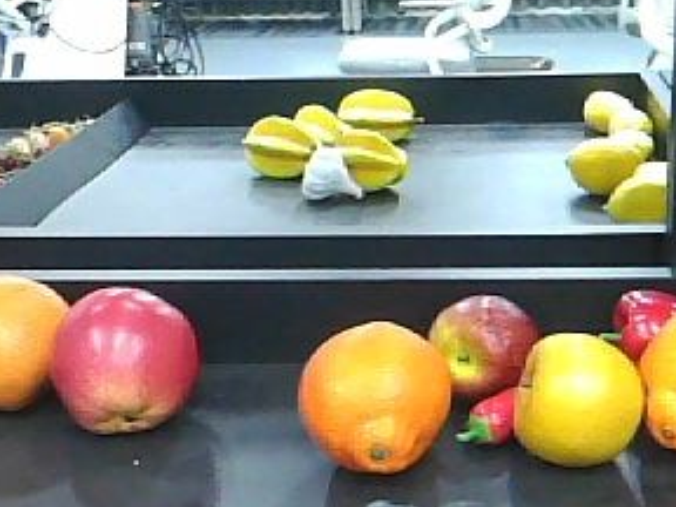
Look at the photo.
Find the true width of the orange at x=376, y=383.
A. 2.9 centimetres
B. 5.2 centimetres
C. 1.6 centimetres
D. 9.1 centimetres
D.
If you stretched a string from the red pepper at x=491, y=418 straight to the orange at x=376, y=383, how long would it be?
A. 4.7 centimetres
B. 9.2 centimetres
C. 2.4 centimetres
B.
